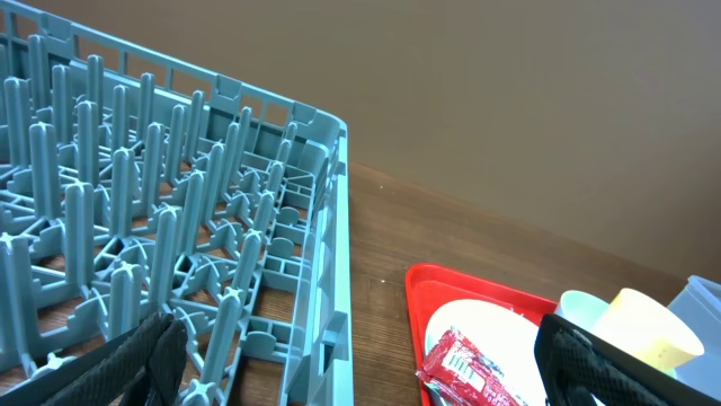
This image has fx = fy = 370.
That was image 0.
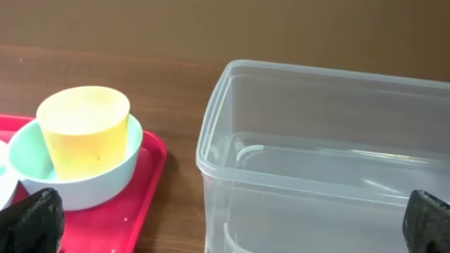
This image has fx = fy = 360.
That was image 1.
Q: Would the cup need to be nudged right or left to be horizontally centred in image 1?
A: right
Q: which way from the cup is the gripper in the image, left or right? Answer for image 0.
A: left
